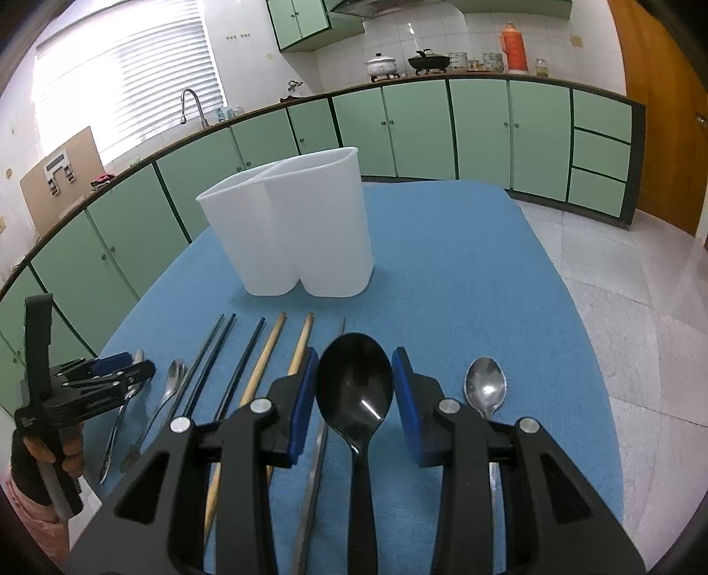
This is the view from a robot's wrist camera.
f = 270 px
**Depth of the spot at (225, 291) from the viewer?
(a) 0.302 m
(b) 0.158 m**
a

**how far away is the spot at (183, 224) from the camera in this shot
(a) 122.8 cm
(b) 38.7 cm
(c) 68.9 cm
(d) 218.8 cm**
a

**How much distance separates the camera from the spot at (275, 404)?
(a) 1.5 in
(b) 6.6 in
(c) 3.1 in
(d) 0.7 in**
c

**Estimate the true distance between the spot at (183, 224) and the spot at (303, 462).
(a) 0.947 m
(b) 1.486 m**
b

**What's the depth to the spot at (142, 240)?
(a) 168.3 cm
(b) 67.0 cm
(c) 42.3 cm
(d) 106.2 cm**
d

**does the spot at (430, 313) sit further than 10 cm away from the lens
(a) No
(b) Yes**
b

